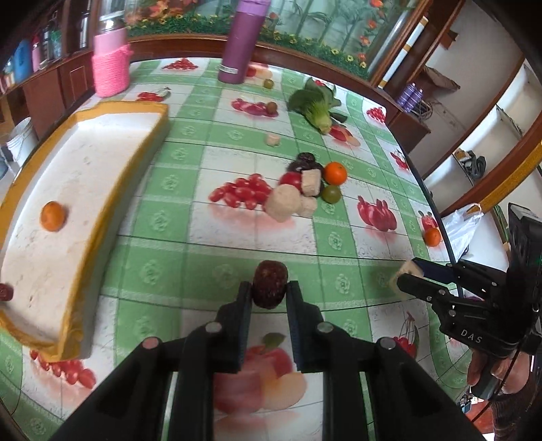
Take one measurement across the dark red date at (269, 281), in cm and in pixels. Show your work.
Physical span ≈ 2.9 cm
Edges: (265, 308), (273, 260)
Apparent span = sqrt((273 - 265)^2 + (308 - 260)^2) = 49 px
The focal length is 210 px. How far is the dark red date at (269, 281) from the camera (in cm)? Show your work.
Depth = focal length * physical span / apparent span = 210 * 2.9 / 49 = 12.4 cm
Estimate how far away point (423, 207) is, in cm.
36.3
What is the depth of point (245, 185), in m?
0.233
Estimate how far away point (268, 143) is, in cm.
27.7
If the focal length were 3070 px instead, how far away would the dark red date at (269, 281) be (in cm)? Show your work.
Depth = focal length * physical span / apparent span = 3070 * 2.9 / 49 = 181.7 cm
